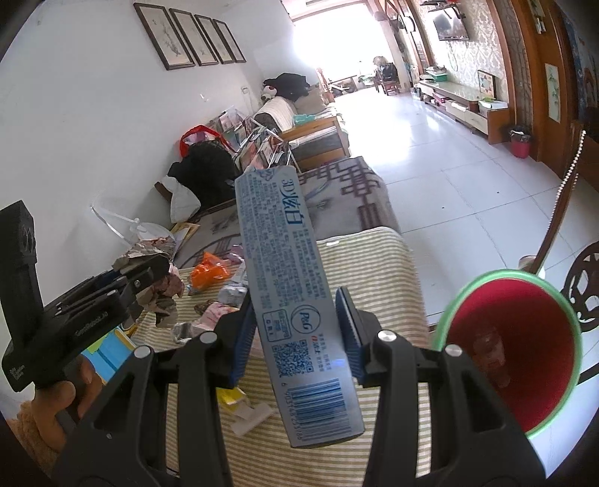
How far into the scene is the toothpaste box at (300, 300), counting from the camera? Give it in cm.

10.1

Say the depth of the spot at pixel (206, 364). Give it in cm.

6.5

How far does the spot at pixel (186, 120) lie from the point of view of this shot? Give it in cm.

124.1

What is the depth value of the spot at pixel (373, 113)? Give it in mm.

3283

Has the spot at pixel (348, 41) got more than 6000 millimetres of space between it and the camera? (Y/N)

N

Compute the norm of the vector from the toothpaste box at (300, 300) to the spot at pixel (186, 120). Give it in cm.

156.1

